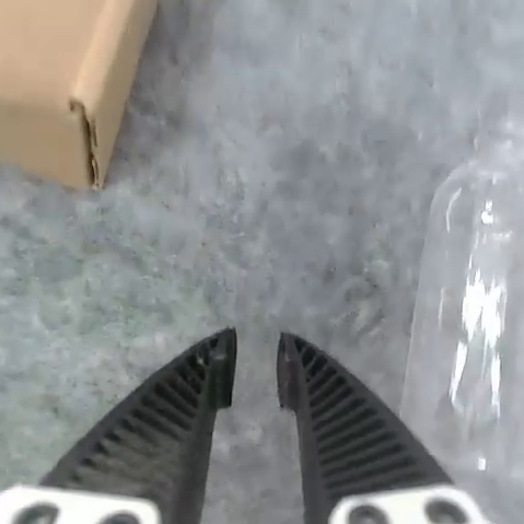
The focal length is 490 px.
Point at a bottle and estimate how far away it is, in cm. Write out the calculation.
Location: (477, 402)
Opposite edges: (474, 470), (492, 125)
Span in the image = √((492 − 474)² + (470 − 125)²) = 345 px
True span ≈ 12.8 cm
Distance = focal length × true span / span in the image = 490 × 12.8 / 345 = 18.2 cm
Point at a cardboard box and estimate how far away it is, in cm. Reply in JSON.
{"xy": [35, 73], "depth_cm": 9.8}
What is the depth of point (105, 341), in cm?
13.9
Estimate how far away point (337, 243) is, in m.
0.166
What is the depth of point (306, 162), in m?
0.168
